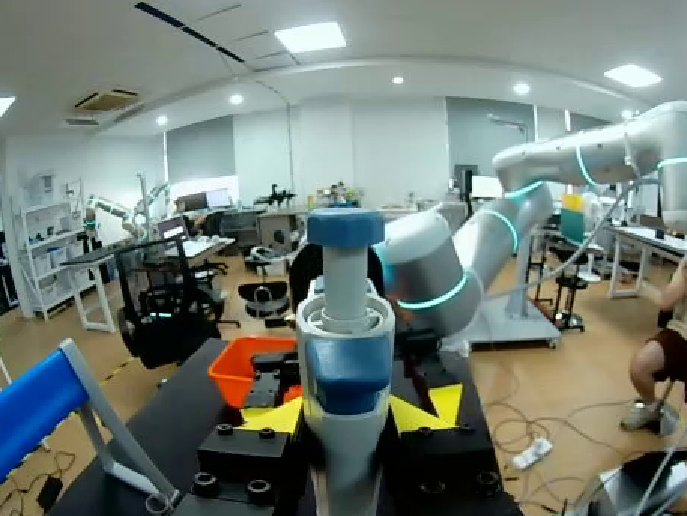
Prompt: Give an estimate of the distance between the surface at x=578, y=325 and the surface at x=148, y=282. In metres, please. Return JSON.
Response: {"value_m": 3.31}

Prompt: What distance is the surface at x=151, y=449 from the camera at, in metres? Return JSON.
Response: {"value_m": 0.42}

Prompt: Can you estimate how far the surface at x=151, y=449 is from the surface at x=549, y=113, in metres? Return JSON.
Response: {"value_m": 6.52}

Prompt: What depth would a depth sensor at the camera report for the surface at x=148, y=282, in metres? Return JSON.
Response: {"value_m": 1.84}

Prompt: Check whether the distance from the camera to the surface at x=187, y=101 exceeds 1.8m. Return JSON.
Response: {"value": true}

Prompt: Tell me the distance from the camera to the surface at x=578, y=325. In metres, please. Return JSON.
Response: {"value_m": 2.11}

